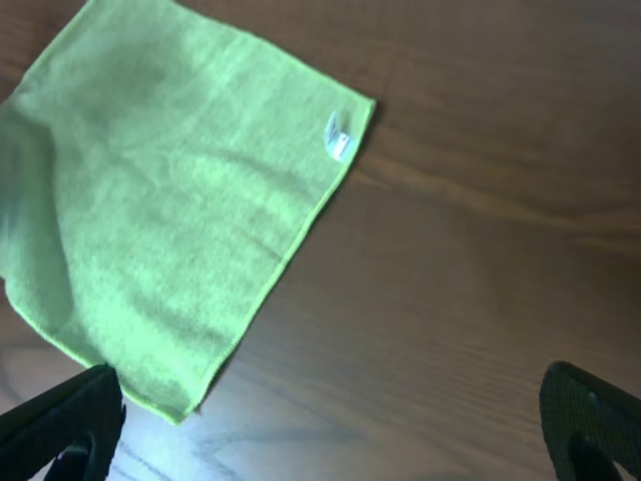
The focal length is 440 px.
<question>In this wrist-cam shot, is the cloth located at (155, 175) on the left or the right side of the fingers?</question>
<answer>Left.</answer>
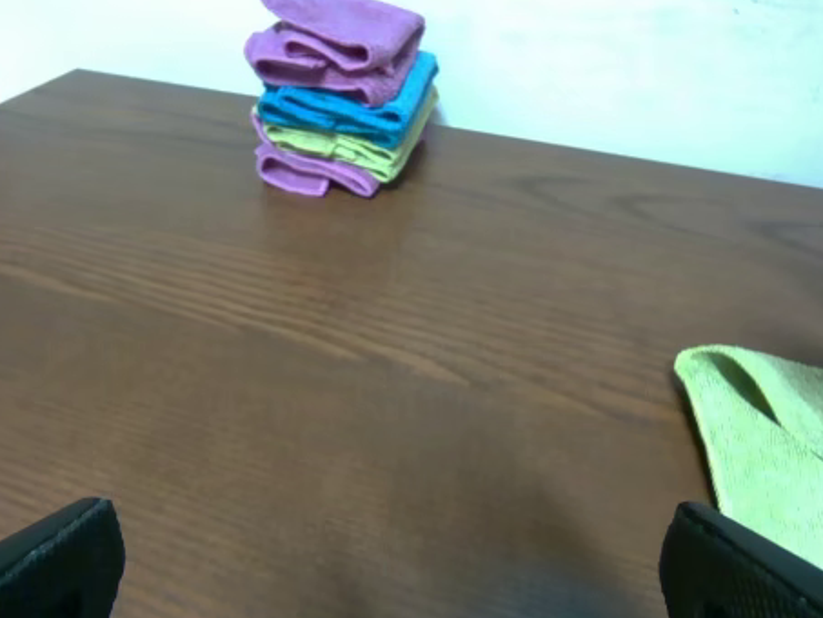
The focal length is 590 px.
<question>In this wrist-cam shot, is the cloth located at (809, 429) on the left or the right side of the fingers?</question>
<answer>Right.</answer>
